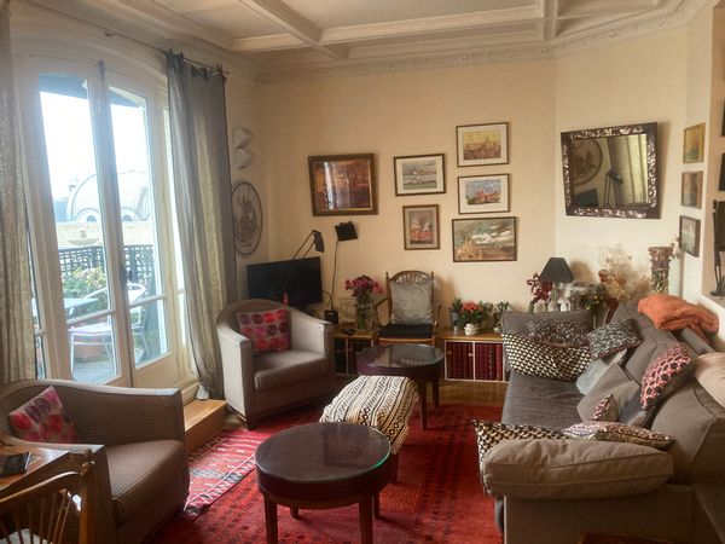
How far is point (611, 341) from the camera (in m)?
3.657
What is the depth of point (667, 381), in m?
2.848
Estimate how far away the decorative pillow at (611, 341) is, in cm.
371.2
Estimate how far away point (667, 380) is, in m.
2.848
